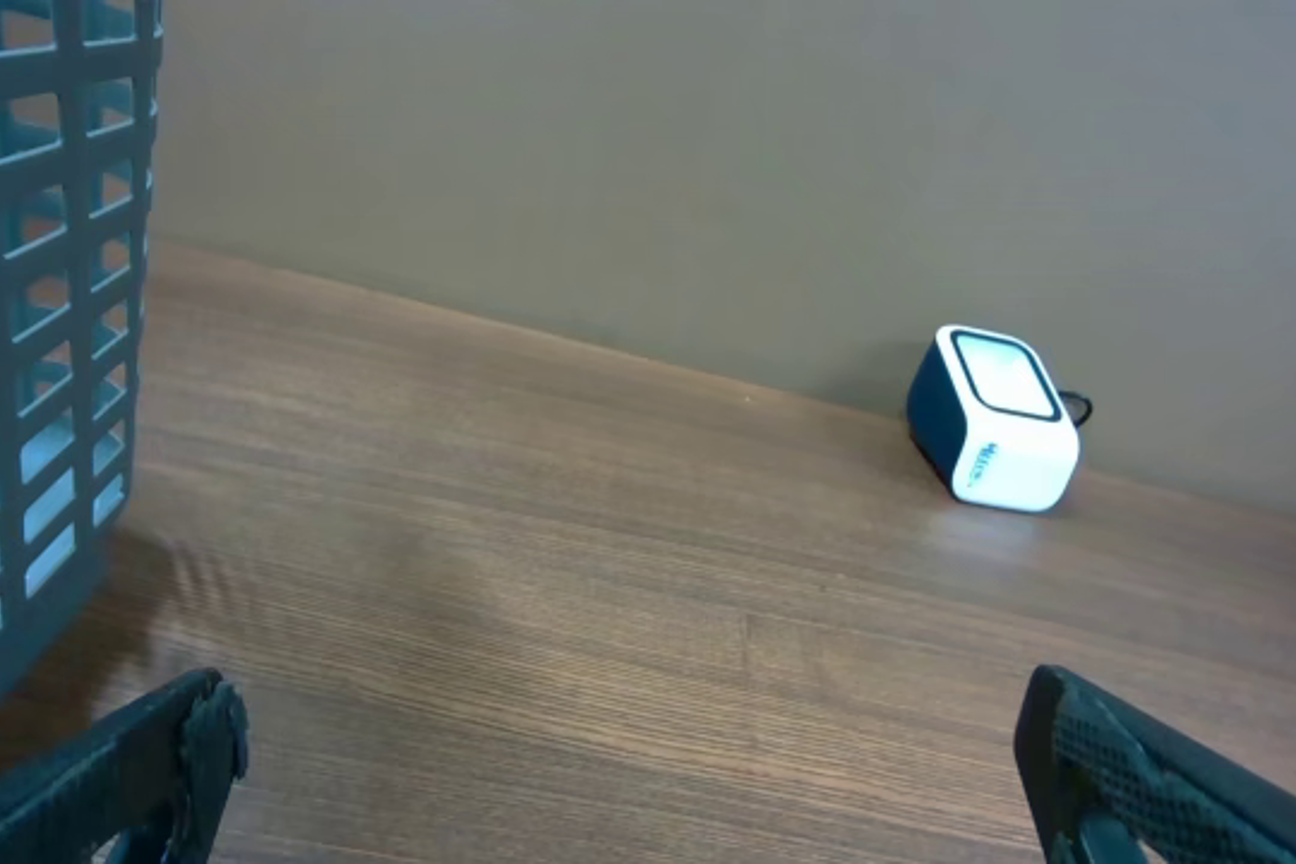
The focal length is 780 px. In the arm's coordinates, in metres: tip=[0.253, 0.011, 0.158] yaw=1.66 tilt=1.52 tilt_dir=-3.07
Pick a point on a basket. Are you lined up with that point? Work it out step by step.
Basket: at (8, 82)
Where the gripper would land, going straight down: below the image
Error right in the image: about -0.147 m
Error up in the image: about 0.119 m
Image right, in the arm's axes = (cos(yaw), sin(yaw)) = (cos(1.66), sin(1.66)) = (-0.089, 0.996)
Image up, in the arm's axes = (-sin(yaw), cos(yaw)) = (-0.996, -0.089)
Move = error right * image right + error up * image up = -0.147 * (-0.089, 0.996) + 0.119 * (-0.996, -0.089) = (-0.105, -0.157) m
Goal = tip + move = (0.253, 0.011) + (-0.105, -0.157) = (0.148, -0.146) m
Distance to move = sqrt((-0.105)^2 + (-0.157)^2) = 0.189 m
Lined up (within 0.02 m)? 0.189 >= 0.02, so no
